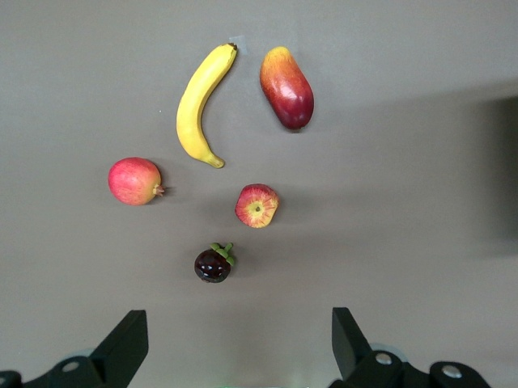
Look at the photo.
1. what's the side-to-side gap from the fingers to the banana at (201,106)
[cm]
For the banana at (201,106): 8.4 cm to the left.
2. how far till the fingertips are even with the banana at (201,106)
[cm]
I'd say 33.6 cm.
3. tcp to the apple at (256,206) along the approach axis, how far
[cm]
It's 32.0 cm.
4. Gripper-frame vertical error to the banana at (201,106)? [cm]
In gripper coordinates, the vertical correction needed to align with the banana at (201,106) is 17.5 cm up.
